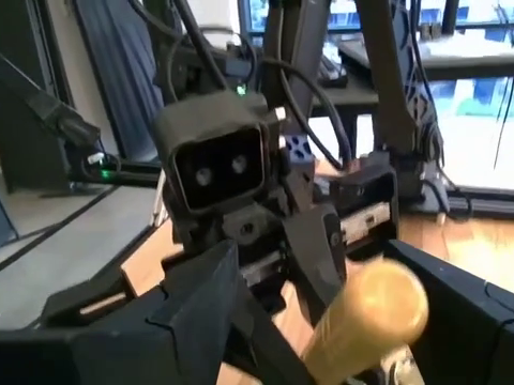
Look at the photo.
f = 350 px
Input: For the light wooden tool handle @ (374, 321), what's the left/right correction for the gripper in m? Just the number. Use signs: + is right.
Output: 0.006
